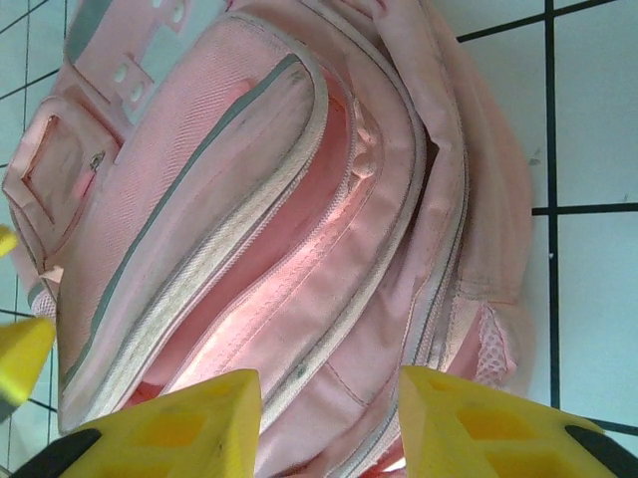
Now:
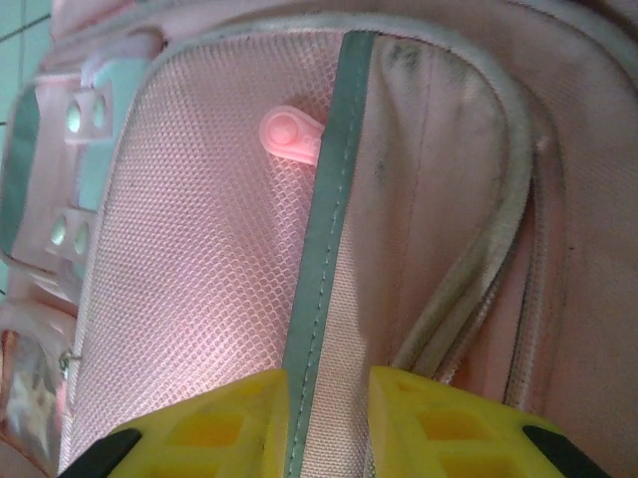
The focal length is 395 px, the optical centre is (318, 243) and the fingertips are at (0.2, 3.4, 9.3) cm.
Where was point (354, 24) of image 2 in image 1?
[295, 50]
